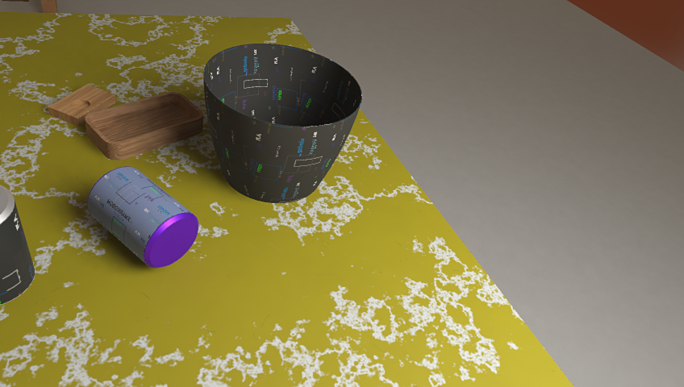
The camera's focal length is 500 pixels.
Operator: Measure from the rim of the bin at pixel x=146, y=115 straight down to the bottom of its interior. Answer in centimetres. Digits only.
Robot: 2.3
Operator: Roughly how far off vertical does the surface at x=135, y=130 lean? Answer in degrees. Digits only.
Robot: 90
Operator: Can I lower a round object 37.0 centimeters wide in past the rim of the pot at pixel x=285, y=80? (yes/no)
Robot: No.
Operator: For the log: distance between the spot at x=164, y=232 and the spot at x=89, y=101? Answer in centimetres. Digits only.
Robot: 34.4
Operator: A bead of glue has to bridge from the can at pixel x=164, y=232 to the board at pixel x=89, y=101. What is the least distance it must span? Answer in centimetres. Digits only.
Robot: 18.5
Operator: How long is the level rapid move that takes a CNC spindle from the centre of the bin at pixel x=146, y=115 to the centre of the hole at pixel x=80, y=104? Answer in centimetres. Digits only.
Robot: 10.3
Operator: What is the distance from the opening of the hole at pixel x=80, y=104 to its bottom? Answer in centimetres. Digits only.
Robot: 0.6
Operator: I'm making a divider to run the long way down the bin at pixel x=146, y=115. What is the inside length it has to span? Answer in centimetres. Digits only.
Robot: 14.3
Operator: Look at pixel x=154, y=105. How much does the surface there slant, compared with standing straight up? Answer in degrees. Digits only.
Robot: 0
